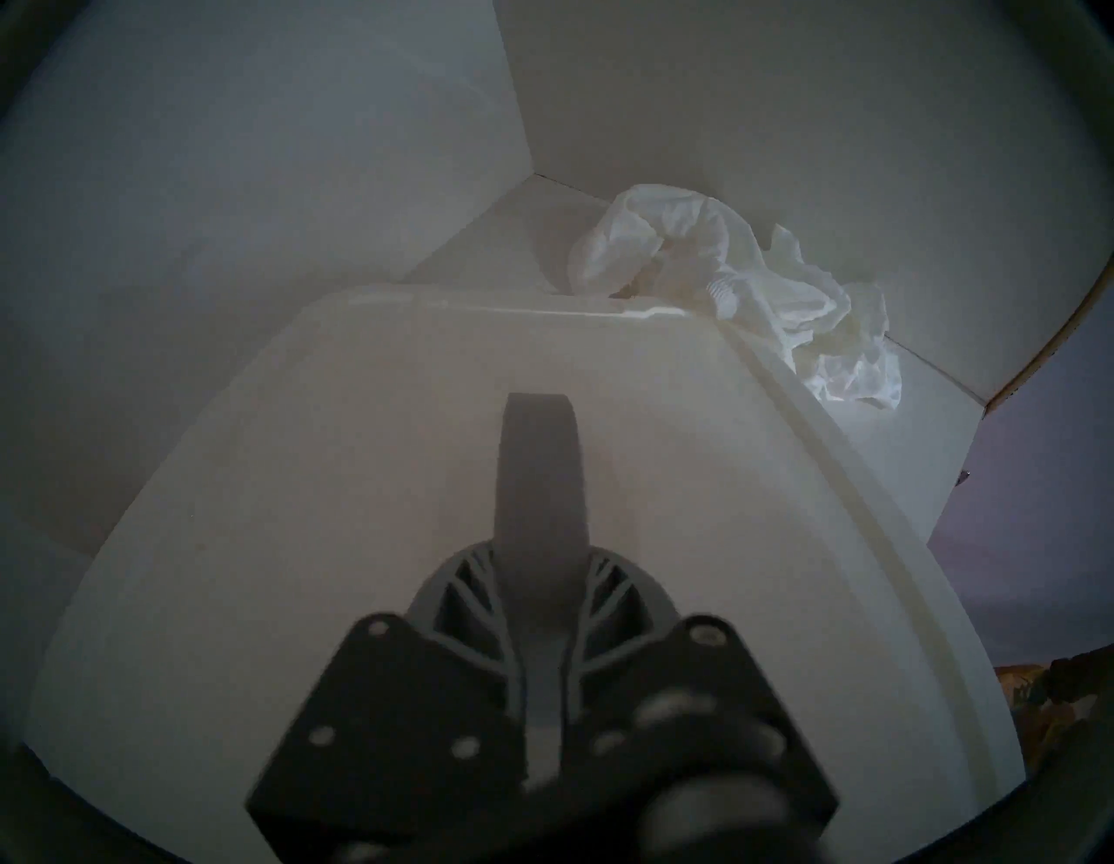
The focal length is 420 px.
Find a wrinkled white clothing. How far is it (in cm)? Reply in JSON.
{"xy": [741, 289], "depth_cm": 28.7}
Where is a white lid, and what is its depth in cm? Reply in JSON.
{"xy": [362, 423], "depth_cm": 19.9}
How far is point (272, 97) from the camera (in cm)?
26.3
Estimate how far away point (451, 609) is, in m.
0.092
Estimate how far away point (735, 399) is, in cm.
21.3
